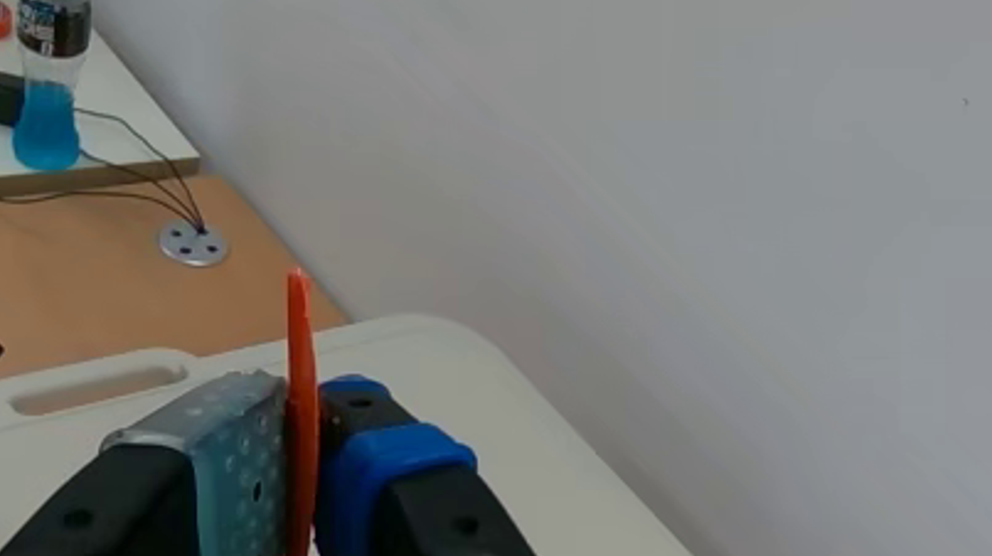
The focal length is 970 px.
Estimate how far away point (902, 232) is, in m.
0.560
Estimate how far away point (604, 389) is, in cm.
76.6
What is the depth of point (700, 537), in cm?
72.6
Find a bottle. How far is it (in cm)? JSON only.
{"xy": [52, 8], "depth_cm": 92.0}
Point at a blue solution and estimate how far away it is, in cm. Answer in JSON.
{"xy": [43, 136], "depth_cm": 102.9}
